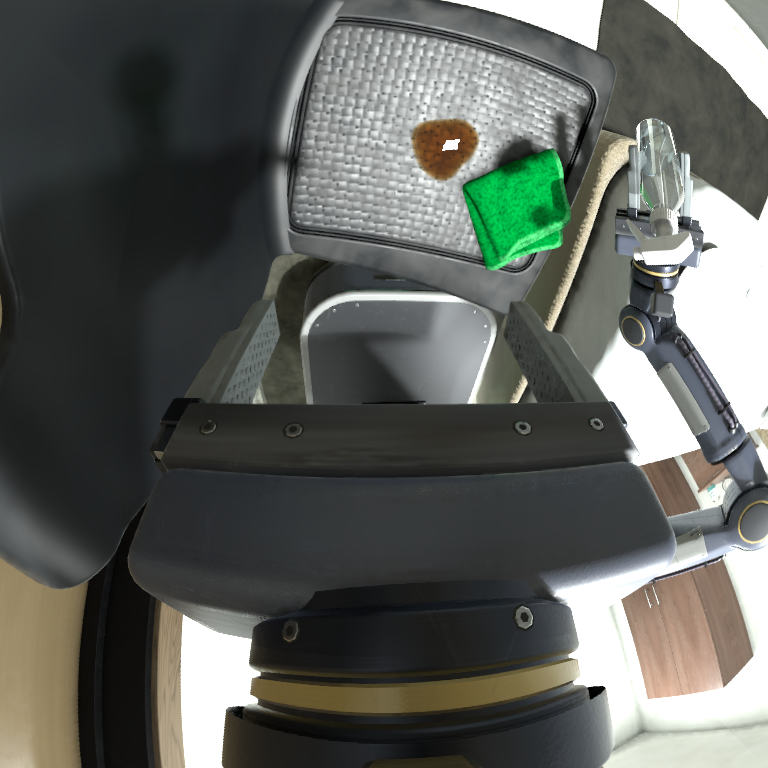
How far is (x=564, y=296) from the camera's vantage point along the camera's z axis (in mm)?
701

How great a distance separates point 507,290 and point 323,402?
22.89 inches

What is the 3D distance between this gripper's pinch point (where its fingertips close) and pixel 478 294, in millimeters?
398

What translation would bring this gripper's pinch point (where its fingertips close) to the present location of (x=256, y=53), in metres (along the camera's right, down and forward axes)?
(-0.111, -0.245, 0.022)

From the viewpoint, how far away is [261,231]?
37.4 centimetres

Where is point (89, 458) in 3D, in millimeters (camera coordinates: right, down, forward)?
(-164, 42, 142)

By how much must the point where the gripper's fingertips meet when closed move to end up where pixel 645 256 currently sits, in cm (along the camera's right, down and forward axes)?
(22.8, -8.1, 7.3)

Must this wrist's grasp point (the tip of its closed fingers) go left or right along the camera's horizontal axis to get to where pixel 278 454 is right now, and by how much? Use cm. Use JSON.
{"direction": "left", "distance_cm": 2.6}

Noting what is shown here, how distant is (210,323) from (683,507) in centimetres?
293.9

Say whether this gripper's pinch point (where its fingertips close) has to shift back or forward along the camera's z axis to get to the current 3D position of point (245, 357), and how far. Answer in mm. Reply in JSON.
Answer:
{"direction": "back", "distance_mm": 40}

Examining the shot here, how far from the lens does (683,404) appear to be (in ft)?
1.08

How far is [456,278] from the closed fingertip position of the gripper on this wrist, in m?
0.37

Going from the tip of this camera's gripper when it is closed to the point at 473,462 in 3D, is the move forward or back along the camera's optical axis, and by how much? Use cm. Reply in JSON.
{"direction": "back", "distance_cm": 9.5}

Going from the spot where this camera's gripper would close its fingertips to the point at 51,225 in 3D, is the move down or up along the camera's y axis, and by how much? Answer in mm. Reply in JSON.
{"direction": "up", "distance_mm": 36}

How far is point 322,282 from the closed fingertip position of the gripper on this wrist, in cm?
67.6

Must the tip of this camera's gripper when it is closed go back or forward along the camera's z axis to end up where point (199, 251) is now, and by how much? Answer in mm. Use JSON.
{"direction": "forward", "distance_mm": 76}

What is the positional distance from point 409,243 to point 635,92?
0.92 metres

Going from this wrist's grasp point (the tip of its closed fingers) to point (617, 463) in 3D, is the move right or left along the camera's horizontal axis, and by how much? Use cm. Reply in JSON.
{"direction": "right", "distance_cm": 4.8}

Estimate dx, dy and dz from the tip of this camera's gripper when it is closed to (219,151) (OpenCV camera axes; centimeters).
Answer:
(-13.8, -15.7, 5.6)

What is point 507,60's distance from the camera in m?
0.27
